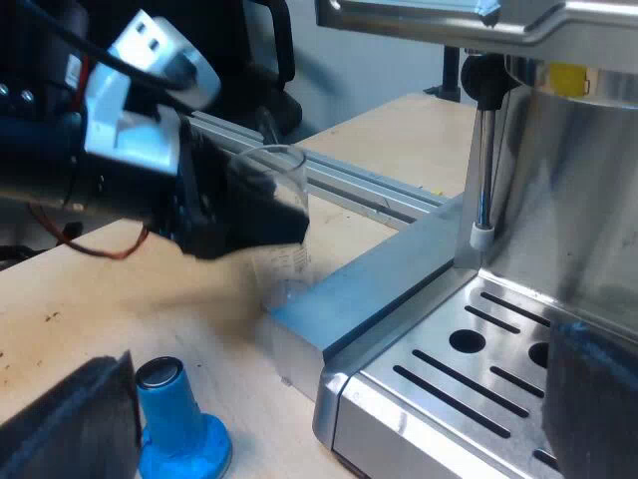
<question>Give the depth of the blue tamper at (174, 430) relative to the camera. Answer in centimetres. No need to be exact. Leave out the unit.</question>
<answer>32</answer>
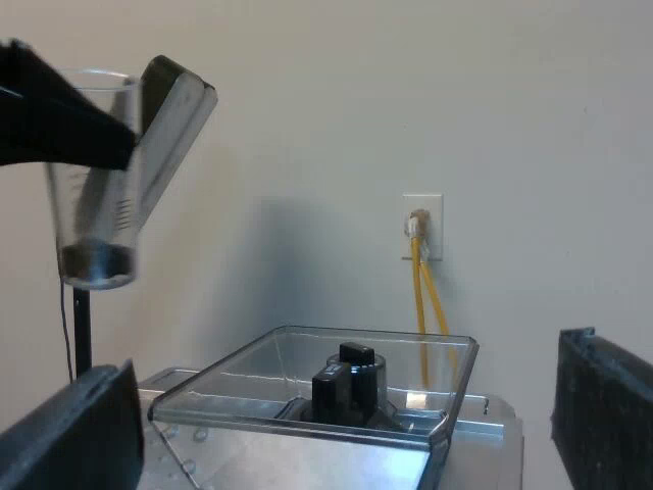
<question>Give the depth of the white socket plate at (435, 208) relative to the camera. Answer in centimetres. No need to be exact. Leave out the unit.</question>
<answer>119</answer>
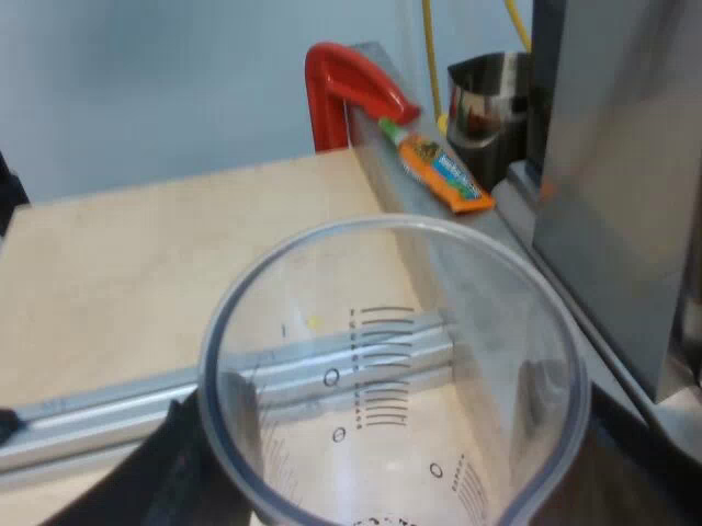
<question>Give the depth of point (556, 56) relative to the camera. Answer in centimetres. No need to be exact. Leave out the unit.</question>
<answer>32</answer>
